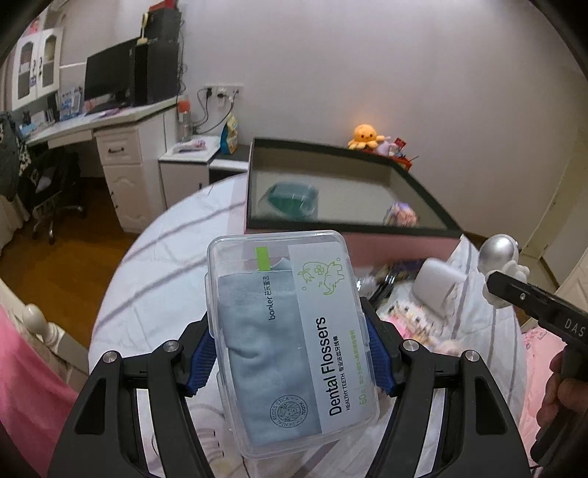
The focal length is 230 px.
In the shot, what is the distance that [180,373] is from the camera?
0.206 feet

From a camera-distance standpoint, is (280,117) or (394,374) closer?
(394,374)

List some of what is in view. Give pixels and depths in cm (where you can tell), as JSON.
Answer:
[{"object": "teal container", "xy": [292, 195], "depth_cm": 23.5}, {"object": "clear dental flosser case", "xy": [290, 338]}]

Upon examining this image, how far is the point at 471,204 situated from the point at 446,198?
12.96 inches

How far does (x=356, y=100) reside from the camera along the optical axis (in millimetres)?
1111

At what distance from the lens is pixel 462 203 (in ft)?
4.893

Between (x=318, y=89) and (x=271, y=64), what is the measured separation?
12.33 inches

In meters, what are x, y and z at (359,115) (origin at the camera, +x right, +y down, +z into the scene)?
(0.432, -0.763, 1.173)

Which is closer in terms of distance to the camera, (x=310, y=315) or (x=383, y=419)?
(x=310, y=315)

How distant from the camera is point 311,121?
122.1 cm

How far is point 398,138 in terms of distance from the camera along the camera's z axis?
1.217m

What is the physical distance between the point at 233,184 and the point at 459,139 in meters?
1.681

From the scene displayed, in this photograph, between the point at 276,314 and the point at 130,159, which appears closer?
the point at 276,314

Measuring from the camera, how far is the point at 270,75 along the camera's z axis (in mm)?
1036

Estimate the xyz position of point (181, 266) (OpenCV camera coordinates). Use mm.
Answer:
(-106, 24, 206)

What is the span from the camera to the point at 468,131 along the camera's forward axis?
1.098 metres

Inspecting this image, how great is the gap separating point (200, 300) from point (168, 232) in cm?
10.4

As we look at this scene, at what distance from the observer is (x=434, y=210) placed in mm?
294
